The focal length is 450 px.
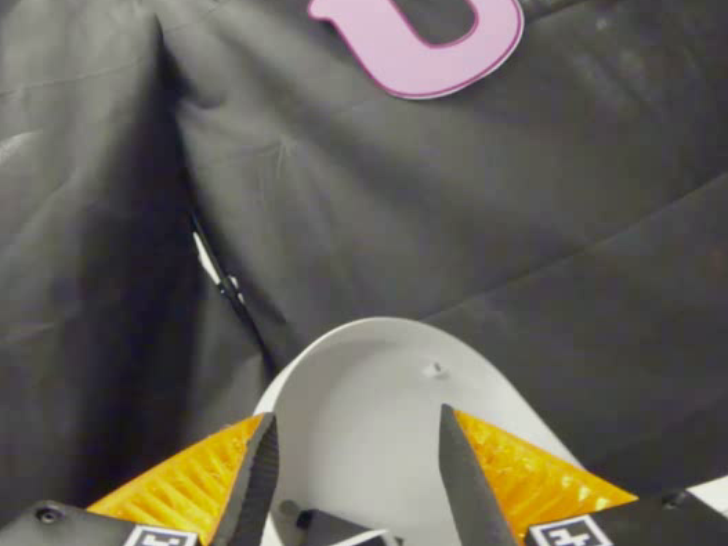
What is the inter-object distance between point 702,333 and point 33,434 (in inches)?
34.49

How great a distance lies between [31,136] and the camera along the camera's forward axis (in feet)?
1.52

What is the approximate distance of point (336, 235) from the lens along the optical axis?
0.67m

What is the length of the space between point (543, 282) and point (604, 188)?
0.566ft

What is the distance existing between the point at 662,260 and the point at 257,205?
2.027ft

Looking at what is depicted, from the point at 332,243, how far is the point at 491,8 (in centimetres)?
47.1

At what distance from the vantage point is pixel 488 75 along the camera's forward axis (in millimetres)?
564

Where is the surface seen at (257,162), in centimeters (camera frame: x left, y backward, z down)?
(17.0, -68.7, -20.0)

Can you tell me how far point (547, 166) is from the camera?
0.57m

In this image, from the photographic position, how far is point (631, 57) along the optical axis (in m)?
0.49

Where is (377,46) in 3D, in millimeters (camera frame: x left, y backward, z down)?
(-21, -602, -390)

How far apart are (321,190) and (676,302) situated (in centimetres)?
56.6

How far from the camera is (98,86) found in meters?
0.56

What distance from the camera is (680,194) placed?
51.6 cm

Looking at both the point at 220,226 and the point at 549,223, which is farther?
the point at 220,226

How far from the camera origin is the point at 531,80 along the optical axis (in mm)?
547

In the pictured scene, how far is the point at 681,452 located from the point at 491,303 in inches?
19.03

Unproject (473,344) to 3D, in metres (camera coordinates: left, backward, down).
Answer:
(-0.157, -0.634, 0.121)

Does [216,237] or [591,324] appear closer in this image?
[591,324]

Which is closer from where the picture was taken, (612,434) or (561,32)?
(561,32)

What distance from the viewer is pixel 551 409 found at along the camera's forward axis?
0.62 metres
